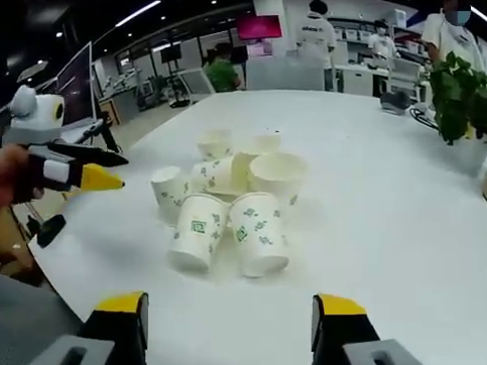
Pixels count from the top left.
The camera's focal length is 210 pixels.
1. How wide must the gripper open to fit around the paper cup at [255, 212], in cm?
~5.4 centimetres
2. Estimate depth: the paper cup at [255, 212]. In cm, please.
~24.2 centimetres
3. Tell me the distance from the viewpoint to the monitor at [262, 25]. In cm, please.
~215.6 centimetres
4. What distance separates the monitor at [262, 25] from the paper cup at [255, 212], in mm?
~2961 millimetres
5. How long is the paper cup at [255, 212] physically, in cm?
~9.8 centimetres
